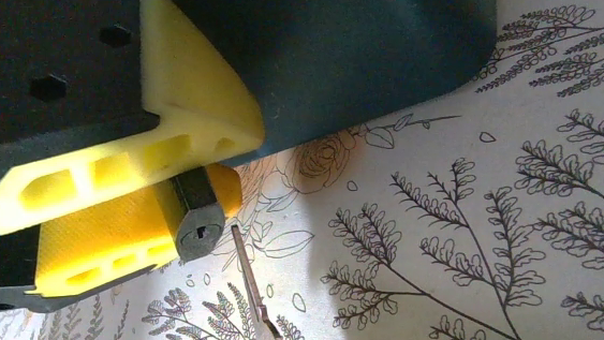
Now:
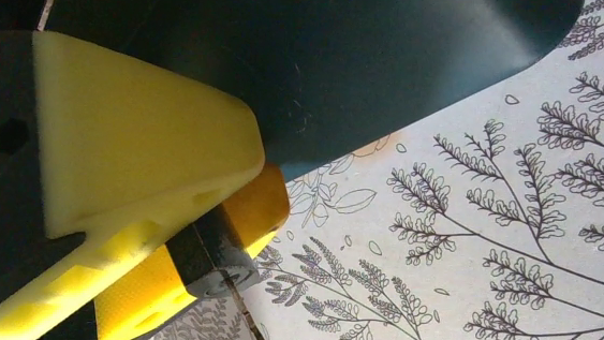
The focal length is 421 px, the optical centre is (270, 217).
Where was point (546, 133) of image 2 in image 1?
[526, 176]
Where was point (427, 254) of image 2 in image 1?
[360, 316]
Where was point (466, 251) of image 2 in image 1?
[410, 315]
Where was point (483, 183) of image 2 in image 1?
[442, 231]
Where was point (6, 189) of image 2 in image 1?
moved
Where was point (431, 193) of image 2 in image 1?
[378, 240]
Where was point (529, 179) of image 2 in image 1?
[500, 229]
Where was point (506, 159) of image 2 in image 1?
[474, 203]
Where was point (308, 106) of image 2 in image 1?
moved
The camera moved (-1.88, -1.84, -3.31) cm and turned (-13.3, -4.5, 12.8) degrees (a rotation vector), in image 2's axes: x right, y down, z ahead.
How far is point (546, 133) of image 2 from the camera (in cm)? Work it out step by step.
Match in image 1: (526, 176)
Lens distortion: small
Without the rotation = (526, 176) rotated by (13.3, 4.5, -12.8) degrees = (565, 0)
Parallax in y = 0 − 133 = -133 px
Pixels from centre = 0 − 217 = -217 px
Depth = (focal length × move down − pixels from centre × move ahead) / parallax = (421 × (-1.84) − (-217) × (-3.31)) / (-133) = (-774.64 − 718.27) / (-133) = -1492.91 / (-133) = 11.2 cm
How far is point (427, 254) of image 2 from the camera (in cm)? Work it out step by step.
Match in image 1: (360, 316)
Lens distortion: small
Without the rotation = (360, 316) rotated by (13.3, 4.5, -12.8) degrees = (402, 192)
Parallax in y = 192 − 254 = -62 px
Pixels from centre = 192 − 217 = -25 px
Depth = (focal length × move down − pixels from centre × move ahead) / parallax = (421 × (-1.84) − (-25) × (-3.31)) / (-62) = (-774.64 − 82.75) / (-62) = -857.39 / (-62) = 13.8 cm
